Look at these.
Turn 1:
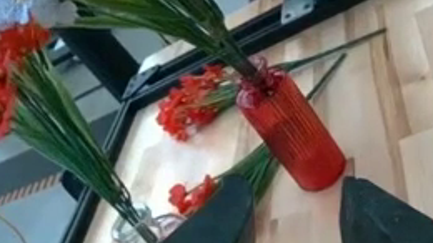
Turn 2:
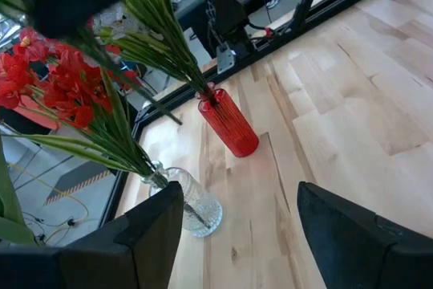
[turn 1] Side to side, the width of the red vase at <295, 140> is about 4.9 centimeters.
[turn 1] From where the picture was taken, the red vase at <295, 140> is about 46.5 centimeters away.
